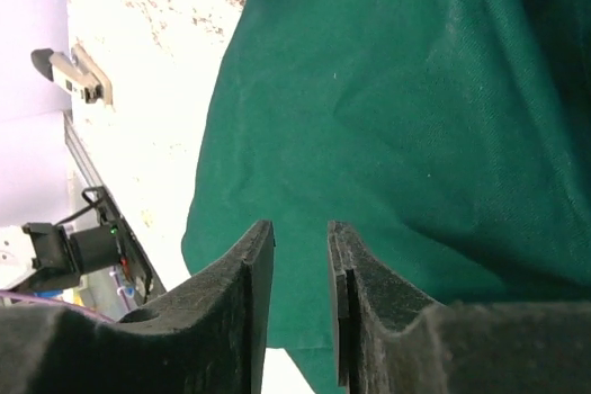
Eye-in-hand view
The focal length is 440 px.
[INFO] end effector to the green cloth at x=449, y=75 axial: 1.0 in
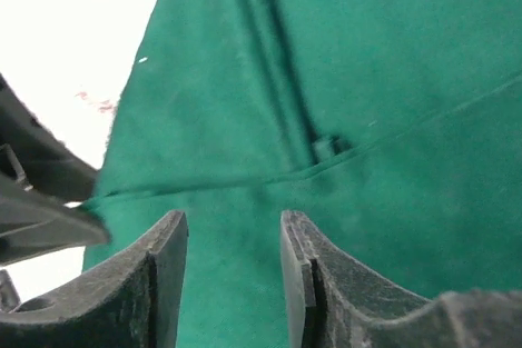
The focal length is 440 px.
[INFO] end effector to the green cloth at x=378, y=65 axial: 2.7 in
